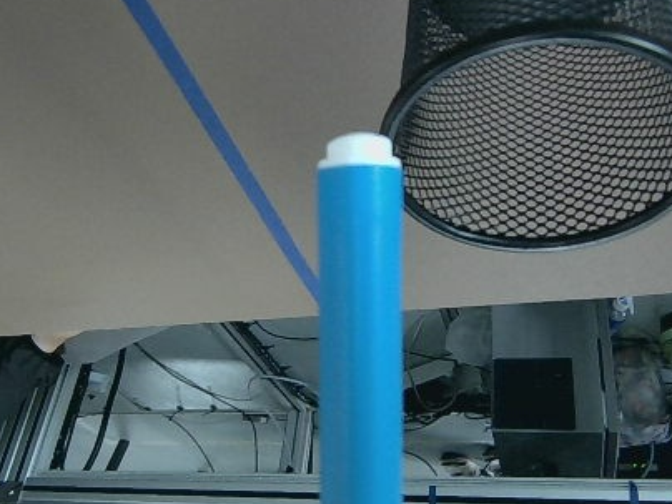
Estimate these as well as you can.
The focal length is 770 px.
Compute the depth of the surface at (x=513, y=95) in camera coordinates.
26.1 cm from the camera.
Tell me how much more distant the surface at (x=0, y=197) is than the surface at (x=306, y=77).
About 9.8 cm.
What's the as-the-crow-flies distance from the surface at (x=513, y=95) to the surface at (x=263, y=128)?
~13.7 cm
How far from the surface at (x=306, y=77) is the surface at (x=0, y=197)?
Roughly 20.8 cm in a straight line.
